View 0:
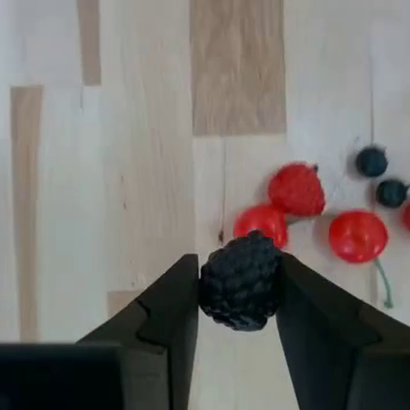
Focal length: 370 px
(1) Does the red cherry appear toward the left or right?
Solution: right
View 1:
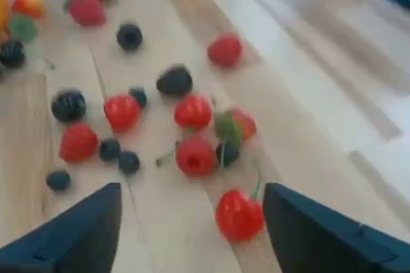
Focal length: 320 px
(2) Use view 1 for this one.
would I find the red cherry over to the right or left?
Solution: left
